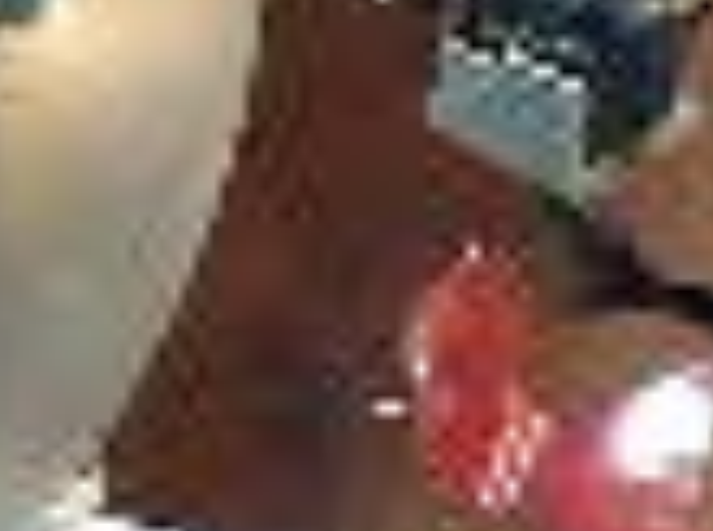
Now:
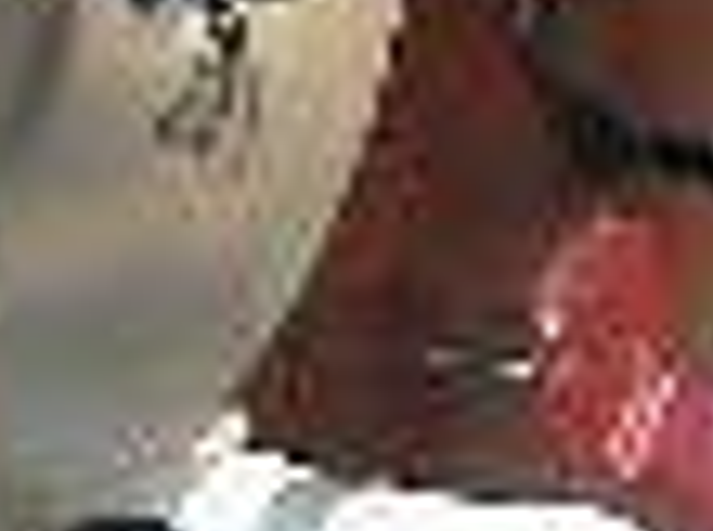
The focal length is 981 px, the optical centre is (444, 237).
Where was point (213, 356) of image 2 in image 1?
[66, 426]
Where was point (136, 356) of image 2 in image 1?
out of view
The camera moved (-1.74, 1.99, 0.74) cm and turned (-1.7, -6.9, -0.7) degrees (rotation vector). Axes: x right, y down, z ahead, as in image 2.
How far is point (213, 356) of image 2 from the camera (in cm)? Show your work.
In image 1: (66, 426)
Lens distortion: too large to triangulate
Depth by eye ≈ 50.9 cm
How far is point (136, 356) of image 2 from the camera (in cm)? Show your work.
In image 1: out of view, so can't triangulate
Depth by eye ≈ 46.9 cm
